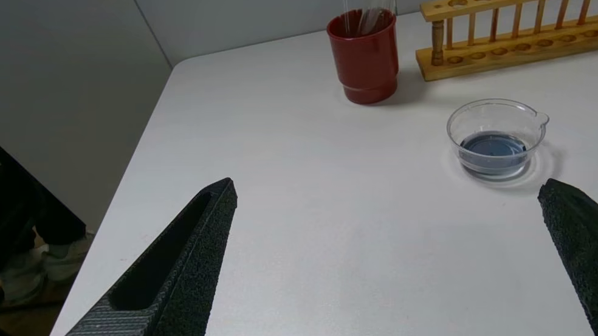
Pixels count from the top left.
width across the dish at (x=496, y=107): 0.089 m
